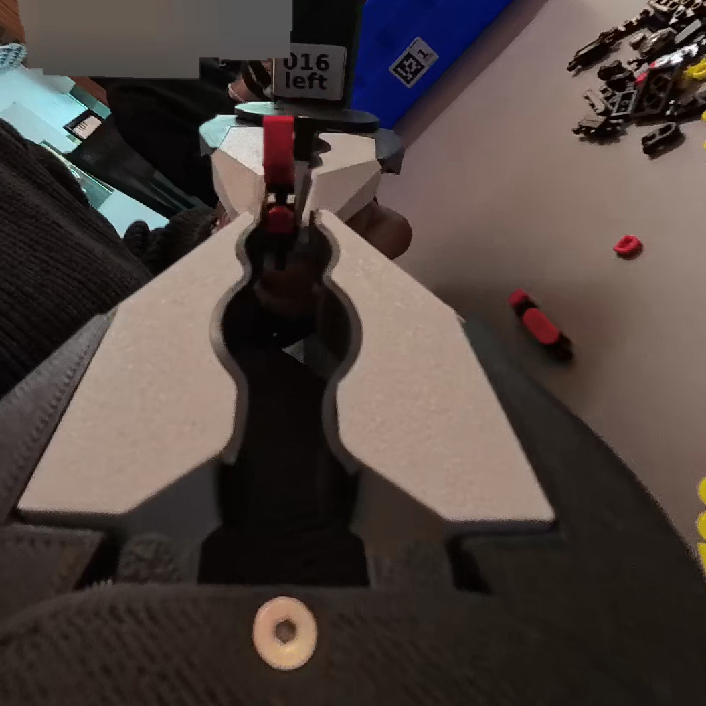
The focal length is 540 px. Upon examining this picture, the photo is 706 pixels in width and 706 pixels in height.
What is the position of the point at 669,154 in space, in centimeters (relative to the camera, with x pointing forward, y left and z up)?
(22.6, -12.6, 8.4)

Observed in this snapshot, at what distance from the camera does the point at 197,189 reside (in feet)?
4.012

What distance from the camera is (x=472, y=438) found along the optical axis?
79 millimetres

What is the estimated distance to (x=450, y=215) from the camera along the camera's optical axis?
338mm

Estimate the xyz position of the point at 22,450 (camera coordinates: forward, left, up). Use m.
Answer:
(0.069, 0.044, -0.012)

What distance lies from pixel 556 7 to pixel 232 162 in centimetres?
34.5

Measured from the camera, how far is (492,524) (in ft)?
0.230

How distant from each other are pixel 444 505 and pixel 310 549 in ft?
0.653

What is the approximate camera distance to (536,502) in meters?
0.073

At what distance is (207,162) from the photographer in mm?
1147

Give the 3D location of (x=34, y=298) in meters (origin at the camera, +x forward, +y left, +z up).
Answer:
(0.252, 0.162, 0.029)

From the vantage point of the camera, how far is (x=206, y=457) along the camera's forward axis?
0.235 feet

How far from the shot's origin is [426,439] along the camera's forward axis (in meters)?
0.078

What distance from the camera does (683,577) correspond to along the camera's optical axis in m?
0.068
